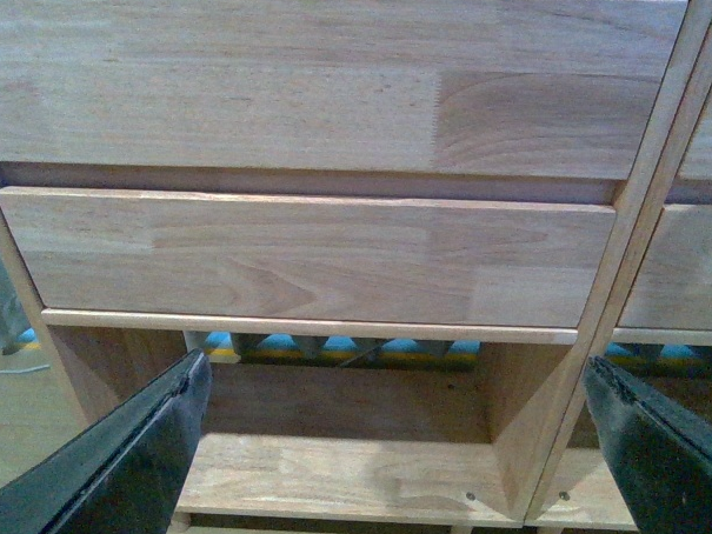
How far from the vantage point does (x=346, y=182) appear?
405 mm

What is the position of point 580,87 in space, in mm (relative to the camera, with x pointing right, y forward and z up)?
(168, 349, 134)

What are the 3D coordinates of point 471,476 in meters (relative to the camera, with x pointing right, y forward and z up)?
(0.182, 0.734, -0.331)

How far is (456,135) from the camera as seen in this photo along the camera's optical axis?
1.220ft

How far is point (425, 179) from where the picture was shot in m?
0.402

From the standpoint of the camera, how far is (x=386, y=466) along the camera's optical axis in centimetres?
74.9

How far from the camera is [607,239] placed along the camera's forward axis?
41.9 cm

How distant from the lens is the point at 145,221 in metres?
0.426

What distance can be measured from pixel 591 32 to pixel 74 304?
0.525m

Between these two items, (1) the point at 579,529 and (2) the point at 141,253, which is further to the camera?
(1) the point at 579,529

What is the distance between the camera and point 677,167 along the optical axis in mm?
383

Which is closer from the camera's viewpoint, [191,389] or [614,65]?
[191,389]

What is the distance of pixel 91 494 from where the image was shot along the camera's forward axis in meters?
0.063

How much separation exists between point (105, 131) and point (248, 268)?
6.58 inches

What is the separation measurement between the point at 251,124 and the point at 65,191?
0.623 feet

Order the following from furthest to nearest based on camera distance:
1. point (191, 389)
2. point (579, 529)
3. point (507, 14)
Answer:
1. point (579, 529)
2. point (507, 14)
3. point (191, 389)

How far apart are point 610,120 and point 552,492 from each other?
22.33 inches

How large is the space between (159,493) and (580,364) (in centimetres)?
50.6

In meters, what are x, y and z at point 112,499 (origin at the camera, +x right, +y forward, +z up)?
(-0.036, 0.068, -0.034)

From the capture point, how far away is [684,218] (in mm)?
410

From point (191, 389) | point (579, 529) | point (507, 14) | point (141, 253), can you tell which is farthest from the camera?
point (579, 529)

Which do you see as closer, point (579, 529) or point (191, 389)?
point (191, 389)

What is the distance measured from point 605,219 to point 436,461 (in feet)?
1.666
